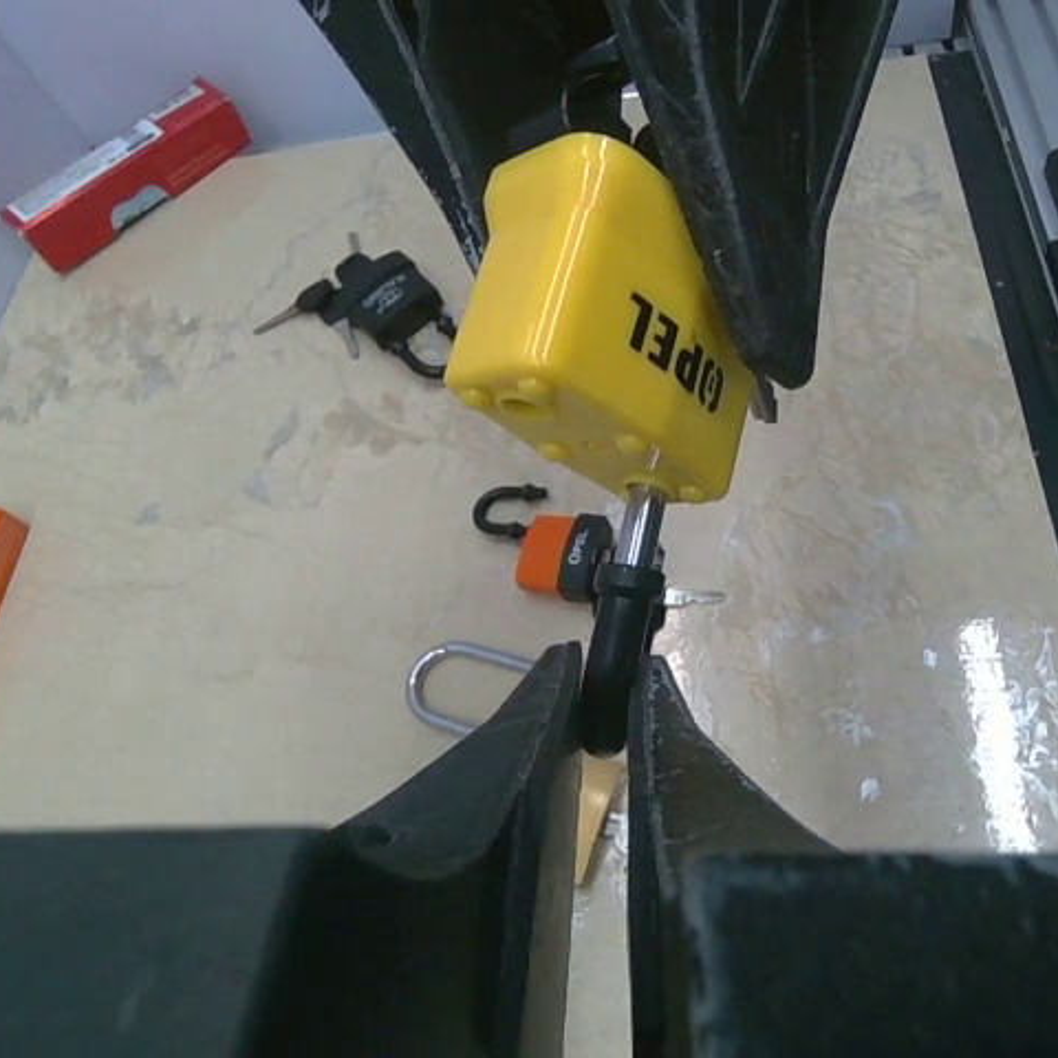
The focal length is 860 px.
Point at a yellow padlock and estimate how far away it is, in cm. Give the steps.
Location: (609, 320)
Edge pixels: (579, 475), (648, 161)
Apparent size = √((648 − 579)² + (475 − 161)²) = 321 px
Real size ≈ 4.6 cm
Depth = focal length × real size ÷ apparent size = 860 × 4.6 ÷ 321 = 12.3 cm
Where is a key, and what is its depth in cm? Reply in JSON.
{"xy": [697, 598], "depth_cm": 44.4}
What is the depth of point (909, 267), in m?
0.53
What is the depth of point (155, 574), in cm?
50.6
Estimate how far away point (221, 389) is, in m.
0.57
